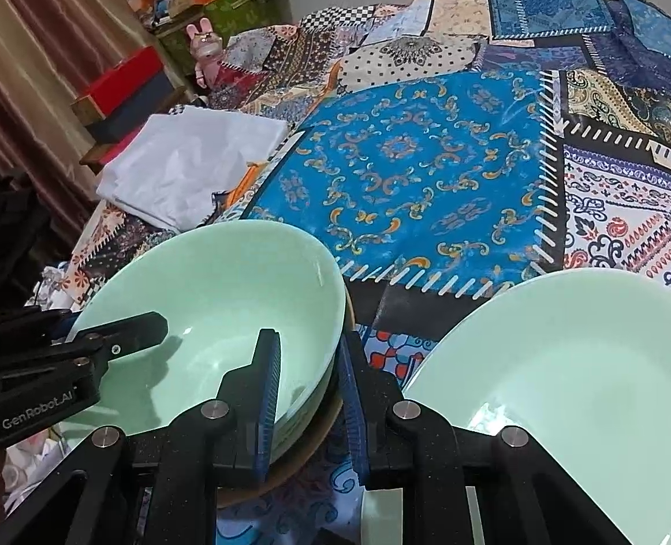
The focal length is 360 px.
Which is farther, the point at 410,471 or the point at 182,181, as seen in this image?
the point at 182,181

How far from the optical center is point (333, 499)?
147mm

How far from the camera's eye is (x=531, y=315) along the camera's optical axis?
146 mm

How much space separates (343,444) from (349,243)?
0.129m

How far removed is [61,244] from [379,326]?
1.709 m

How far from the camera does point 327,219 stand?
25.8cm

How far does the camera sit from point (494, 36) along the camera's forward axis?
0.517 metres

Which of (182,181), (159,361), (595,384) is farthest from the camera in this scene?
(182,181)

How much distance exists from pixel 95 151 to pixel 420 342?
3.598 feet

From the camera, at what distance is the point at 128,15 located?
1131 mm

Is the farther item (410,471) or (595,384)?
(595,384)

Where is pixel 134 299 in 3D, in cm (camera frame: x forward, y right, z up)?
(16.4, -10.4, -1.5)

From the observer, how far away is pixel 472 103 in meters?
0.277

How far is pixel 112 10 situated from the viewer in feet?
3.480

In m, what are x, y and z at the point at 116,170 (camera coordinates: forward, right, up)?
(0.660, -0.480, 0.225)

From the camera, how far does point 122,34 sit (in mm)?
1157

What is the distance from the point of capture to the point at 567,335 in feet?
0.461

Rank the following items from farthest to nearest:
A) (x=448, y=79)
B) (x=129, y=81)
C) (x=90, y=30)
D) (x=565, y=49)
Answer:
(x=90, y=30)
(x=129, y=81)
(x=565, y=49)
(x=448, y=79)

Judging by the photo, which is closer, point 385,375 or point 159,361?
point 385,375

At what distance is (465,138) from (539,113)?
70 millimetres

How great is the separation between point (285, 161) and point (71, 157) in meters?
1.463

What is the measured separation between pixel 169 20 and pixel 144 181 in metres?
1.086

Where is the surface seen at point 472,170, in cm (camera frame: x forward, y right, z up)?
(24.5, 10.3, 7.5)
